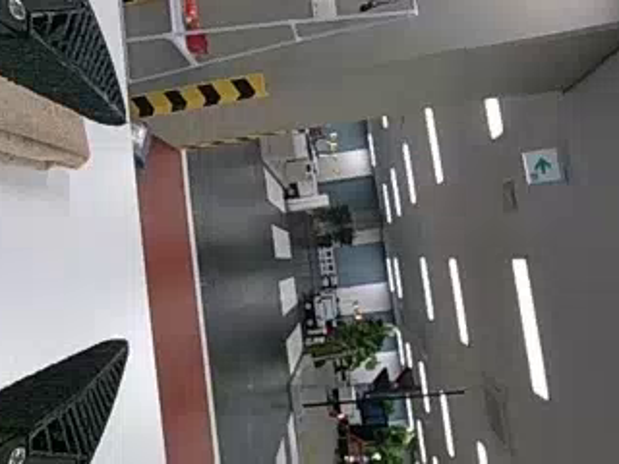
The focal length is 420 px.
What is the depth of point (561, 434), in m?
3.522
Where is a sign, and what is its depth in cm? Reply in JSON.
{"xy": [542, 165], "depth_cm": 287.8}
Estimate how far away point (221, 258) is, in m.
4.015
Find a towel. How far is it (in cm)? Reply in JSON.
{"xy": [10, 128], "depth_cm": 34.8}
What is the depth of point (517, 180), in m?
3.721
